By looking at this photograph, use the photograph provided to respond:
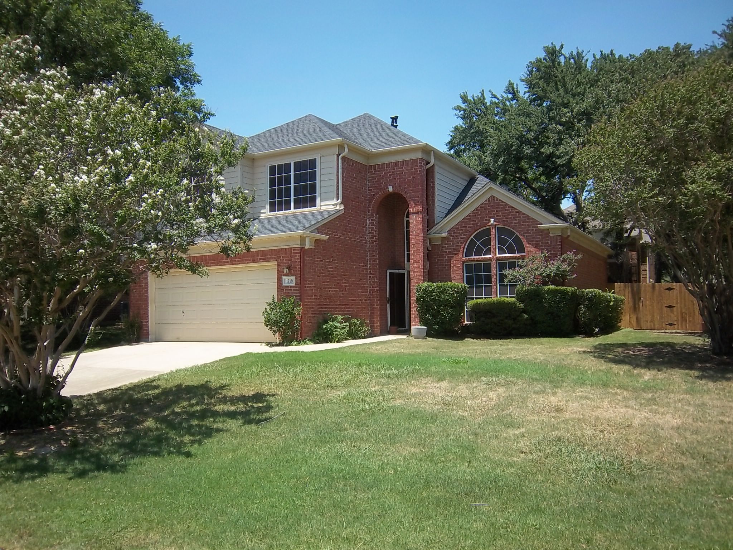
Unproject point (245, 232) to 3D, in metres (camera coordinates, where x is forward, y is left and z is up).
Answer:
(9.83, 2.10, 0.73)

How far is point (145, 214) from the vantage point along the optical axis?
25.2 feet

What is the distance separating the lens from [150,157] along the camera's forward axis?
8.45 meters

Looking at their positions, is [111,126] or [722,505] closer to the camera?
[722,505]

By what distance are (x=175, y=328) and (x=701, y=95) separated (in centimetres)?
1614

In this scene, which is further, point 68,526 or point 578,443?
point 578,443

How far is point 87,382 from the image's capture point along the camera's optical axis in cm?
1216

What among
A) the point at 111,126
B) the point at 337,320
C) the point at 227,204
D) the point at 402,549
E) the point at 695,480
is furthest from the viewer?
the point at 337,320

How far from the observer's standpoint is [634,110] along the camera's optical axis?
37.8ft

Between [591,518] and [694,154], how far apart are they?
899 centimetres

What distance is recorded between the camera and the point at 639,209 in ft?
37.9

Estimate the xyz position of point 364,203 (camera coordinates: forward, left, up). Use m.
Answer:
(19.34, 0.08, 2.45)

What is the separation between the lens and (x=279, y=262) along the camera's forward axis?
16.9 metres

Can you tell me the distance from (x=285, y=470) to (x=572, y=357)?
8200 mm

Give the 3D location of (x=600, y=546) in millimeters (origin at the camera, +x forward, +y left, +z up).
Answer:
(4074, -1685, -1953)

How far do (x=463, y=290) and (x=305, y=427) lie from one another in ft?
36.2

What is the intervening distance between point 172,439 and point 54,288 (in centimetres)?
261

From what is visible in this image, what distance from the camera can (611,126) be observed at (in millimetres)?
12375

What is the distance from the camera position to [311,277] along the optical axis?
16.8 meters

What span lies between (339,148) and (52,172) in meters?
11.8

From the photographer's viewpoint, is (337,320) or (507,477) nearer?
(507,477)

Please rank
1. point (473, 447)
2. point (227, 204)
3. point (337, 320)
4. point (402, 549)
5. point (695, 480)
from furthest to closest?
point (337, 320) → point (227, 204) → point (473, 447) → point (695, 480) → point (402, 549)

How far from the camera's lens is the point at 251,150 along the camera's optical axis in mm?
20109
